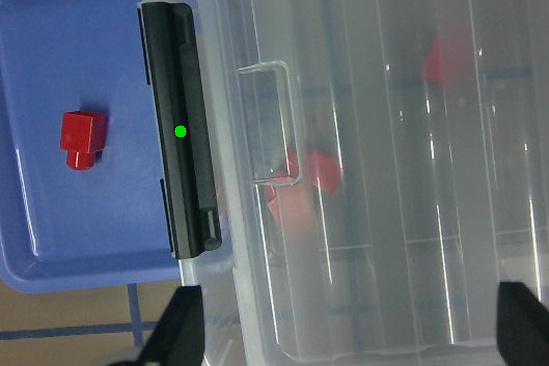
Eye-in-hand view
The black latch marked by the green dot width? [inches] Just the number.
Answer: 1.3
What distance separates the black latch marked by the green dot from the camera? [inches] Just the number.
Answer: 12.8
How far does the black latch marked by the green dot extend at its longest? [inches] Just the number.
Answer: 6.8
